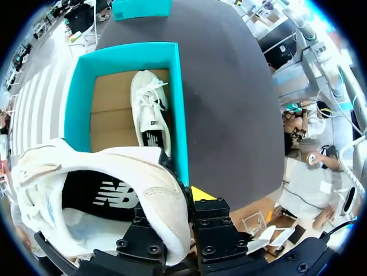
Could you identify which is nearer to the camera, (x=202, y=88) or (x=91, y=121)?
(x=91, y=121)

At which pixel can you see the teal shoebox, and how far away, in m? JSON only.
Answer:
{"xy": [178, 103], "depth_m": 0.265}

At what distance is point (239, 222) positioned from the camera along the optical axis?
134.9 centimetres

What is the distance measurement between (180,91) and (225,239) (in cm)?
26.6

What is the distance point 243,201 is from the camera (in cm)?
45.5

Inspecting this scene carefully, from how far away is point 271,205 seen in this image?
1532 millimetres

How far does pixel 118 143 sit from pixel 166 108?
185 mm

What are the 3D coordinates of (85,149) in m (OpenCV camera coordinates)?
(-0.298, 0.025, 0.286)

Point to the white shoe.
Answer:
(160, 189)

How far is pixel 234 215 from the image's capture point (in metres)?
1.33

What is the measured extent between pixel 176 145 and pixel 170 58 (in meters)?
0.27

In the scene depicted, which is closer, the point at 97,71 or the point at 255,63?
the point at 97,71

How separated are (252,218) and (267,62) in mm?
2802

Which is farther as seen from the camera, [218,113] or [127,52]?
[218,113]

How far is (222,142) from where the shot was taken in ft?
1.41

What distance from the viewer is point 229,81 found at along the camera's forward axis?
0.45 meters

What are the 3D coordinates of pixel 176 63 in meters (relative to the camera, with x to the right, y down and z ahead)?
(-0.015, -0.190, 0.255)

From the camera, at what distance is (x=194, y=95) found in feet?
1.34

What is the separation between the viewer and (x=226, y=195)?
43.2cm
